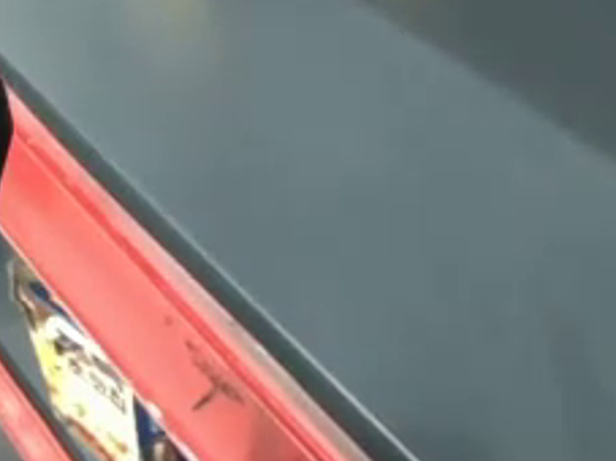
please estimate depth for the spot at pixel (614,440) 218 millimetres
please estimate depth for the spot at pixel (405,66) 306 millimetres
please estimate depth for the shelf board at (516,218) 263 millimetres
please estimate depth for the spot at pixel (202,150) 281 millimetres
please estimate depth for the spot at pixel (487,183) 271 millimetres
